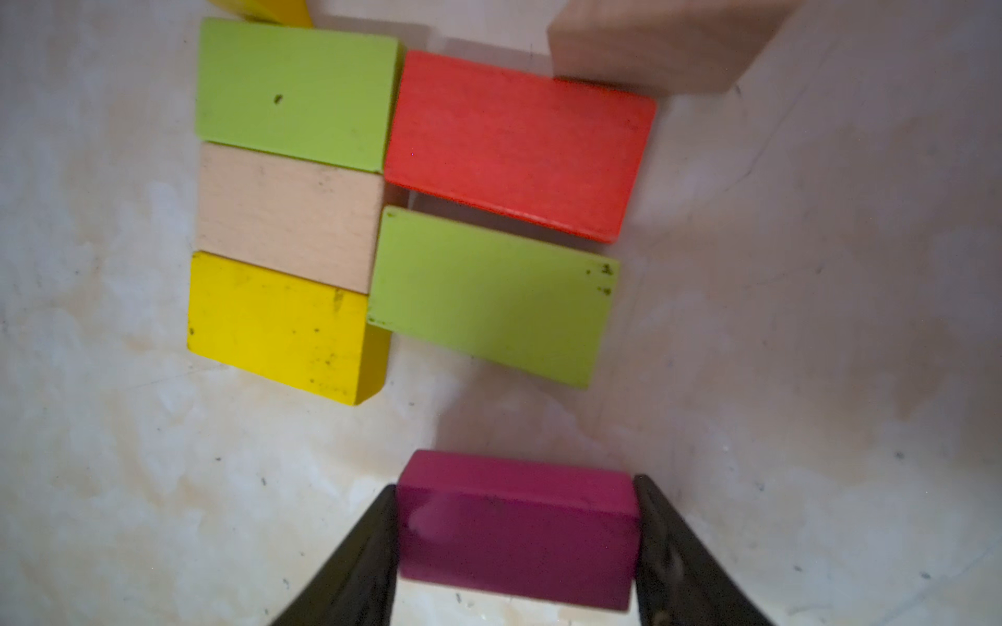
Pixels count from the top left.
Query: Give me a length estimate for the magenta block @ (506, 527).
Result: Best guess, 5.8cm.
